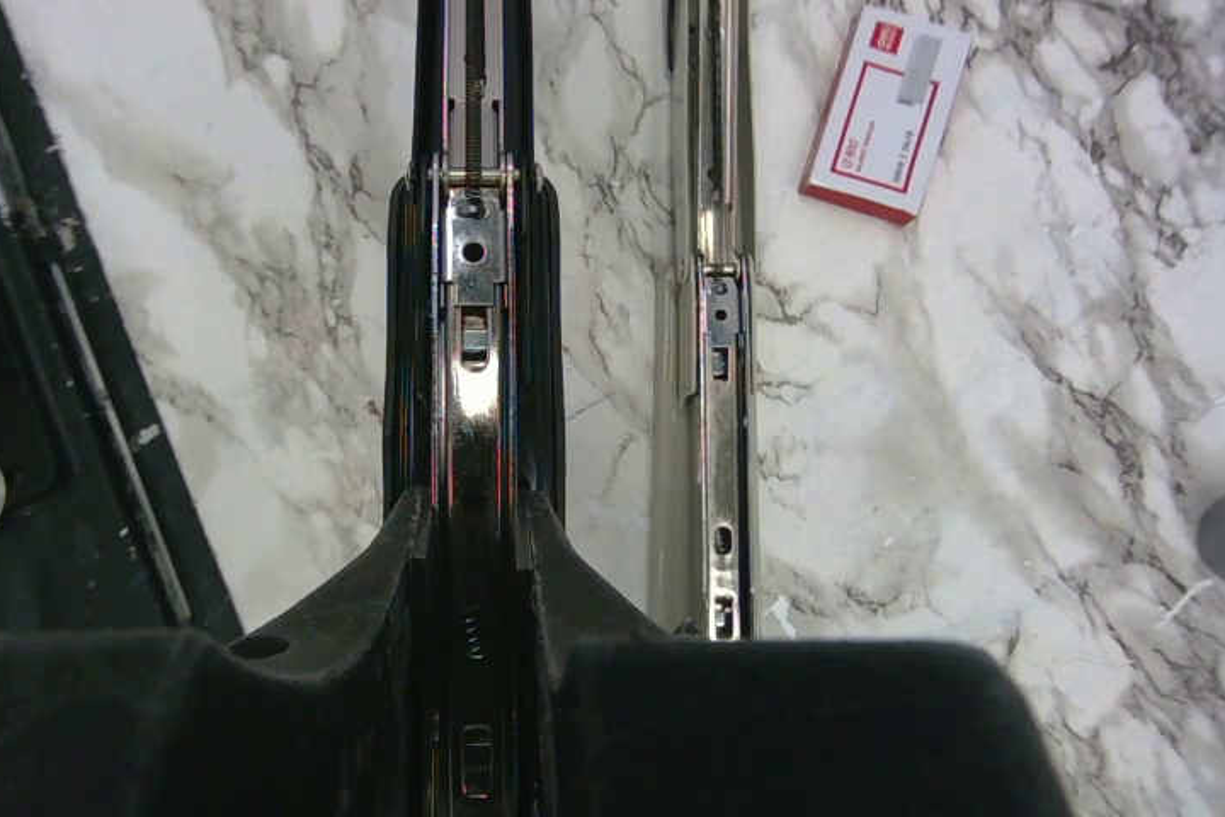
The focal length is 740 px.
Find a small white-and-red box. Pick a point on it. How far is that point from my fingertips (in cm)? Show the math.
Where the fingertips would meet: pixel (485, 507), depth ≈ 14.9 cm
Small white-and-red box: pixel (905, 55), depth ≈ 25.8 cm
Ahead = object depth - fingertip depth = 25.8 - 14.9 = 10.9 cm
Right of the fingertips ≈ 14.5 cm
Down from the fingertips ≈ -14.5 cm
Distance = sqrt(ahead^2 + right^2 + down^2) = sqrt(10.9^2 + 14.5^2 + (-14.5)^2) = 23.2 cm
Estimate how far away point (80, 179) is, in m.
0.280
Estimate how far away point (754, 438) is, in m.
0.240
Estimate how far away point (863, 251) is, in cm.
26.1
